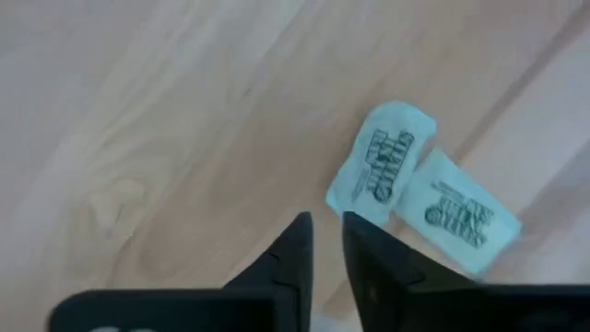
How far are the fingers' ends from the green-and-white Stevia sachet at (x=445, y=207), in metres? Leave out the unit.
0.064
